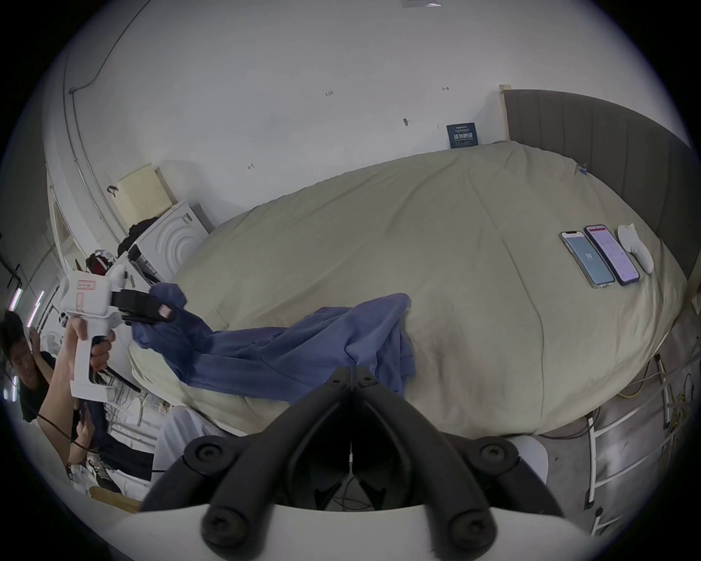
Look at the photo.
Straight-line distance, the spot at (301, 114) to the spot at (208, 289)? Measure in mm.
1022 millimetres

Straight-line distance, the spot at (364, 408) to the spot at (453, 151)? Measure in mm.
1074 millimetres

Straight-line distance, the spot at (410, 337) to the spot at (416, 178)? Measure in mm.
582 millimetres

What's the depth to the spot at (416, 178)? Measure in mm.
633 millimetres

